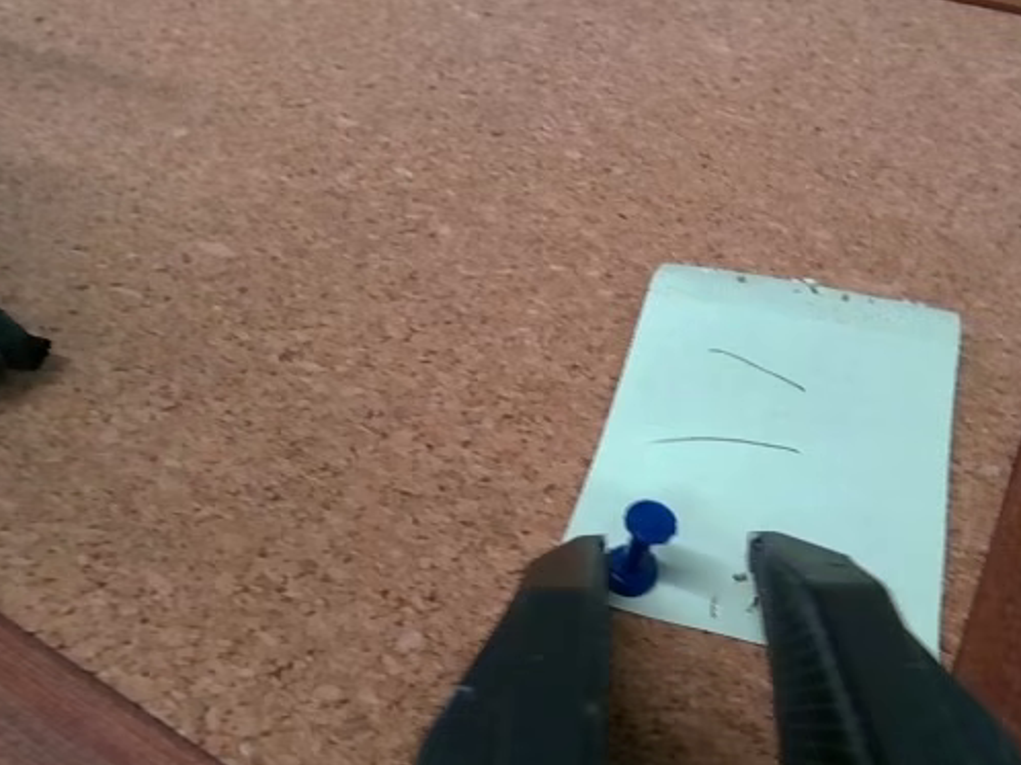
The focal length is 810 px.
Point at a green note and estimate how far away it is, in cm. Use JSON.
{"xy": [814, 437], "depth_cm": 12.0}
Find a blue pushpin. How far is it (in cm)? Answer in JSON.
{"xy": [646, 542], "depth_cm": 9.8}
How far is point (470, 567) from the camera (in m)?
0.11
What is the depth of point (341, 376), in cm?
12.9
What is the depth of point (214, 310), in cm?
13.8
